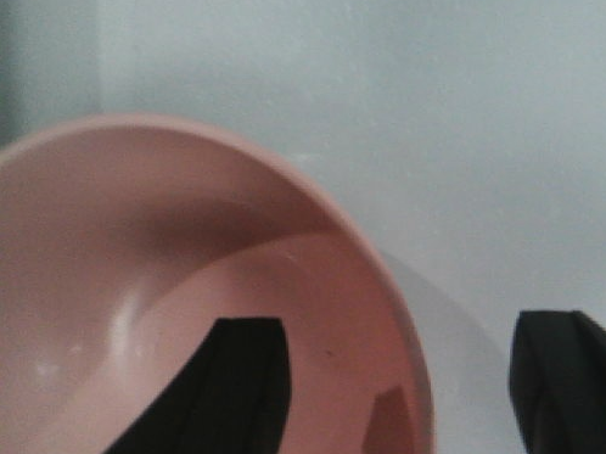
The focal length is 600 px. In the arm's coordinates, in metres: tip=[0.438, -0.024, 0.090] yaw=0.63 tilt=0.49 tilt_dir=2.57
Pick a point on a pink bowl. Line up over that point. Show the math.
Pink bowl: pixel (149, 228)
Where the gripper would land: (440, 320)
Offset right in the picture ≈ -0.080 m
Offset up in the picture ≈ 0.029 m
Picture right, in the arm's axes = (cos(yaw), sin(yaw)) = (cos(0.63), sin(0.63)) = (0.808, 0.589)
Picture up, in the arm's axes = (-sin(yaw), cos(yaw)) = (-0.589, 0.808)
Move = offset right × picture right + offset up × picture up = -0.080 × (0.808, 0.589) + 0.029 × (-0.589, 0.808) = (-0.082, -0.024) m
Goal = tip + move = (0.438, -0.024) + (-0.082, -0.024) = (0.356, -0.048) m
Distance to move = √((-0.082)² + (-0.024)²) = 0.085 m
Lined up before moving (within 0.02 m)? 0.085 ≥ 0.02, so no
